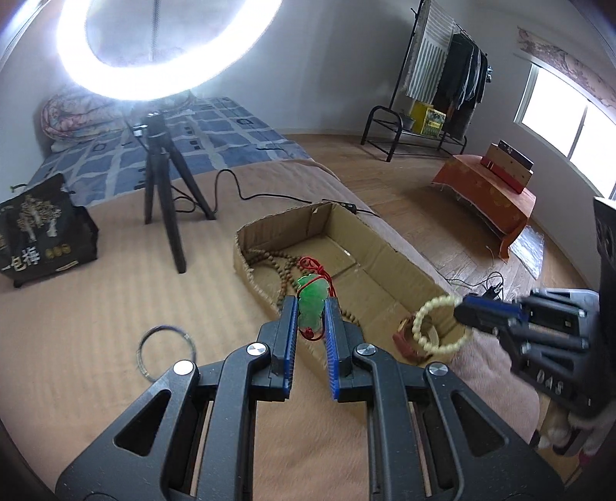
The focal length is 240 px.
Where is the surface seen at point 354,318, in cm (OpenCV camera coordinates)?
(5.4, 9.0, 27.1)

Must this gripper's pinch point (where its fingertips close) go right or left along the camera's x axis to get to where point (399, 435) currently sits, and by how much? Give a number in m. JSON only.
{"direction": "right", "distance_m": 0.023}

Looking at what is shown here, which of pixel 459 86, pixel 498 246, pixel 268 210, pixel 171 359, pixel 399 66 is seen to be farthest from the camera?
pixel 399 66

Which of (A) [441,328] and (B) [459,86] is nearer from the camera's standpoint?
(A) [441,328]

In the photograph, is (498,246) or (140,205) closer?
(140,205)

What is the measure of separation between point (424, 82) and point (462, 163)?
0.811 m

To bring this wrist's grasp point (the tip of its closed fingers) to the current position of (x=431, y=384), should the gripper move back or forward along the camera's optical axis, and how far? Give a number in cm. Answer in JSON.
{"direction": "back", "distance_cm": 7.2}

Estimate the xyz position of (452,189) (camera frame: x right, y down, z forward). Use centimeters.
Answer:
(97.5, -36.4, 136.9)

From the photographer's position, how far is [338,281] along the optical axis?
31.5 cm

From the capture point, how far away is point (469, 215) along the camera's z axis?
1355 mm

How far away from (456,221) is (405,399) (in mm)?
1481

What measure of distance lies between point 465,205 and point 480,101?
129.1 cm

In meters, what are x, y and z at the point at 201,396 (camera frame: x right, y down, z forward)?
(-0.036, 0.051, 0.061)

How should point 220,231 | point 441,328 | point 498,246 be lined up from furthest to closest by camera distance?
point 498,246 > point 220,231 > point 441,328

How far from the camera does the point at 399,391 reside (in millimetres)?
58

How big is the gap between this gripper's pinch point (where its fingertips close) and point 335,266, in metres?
0.203

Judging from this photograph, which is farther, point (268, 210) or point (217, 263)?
point (268, 210)

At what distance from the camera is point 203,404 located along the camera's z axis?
61 millimetres

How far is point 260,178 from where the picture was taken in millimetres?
477

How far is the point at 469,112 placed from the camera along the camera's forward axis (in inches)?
65.45

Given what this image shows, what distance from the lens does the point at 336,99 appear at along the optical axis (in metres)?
1.668

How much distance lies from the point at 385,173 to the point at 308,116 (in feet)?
2.488

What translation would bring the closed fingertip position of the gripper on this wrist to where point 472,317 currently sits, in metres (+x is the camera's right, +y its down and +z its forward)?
(0.116, 0.018, 0.002)

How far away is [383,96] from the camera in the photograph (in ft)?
6.051

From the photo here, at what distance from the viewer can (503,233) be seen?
3.732 ft

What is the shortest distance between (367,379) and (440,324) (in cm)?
25.0

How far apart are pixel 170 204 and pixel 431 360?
1.194ft
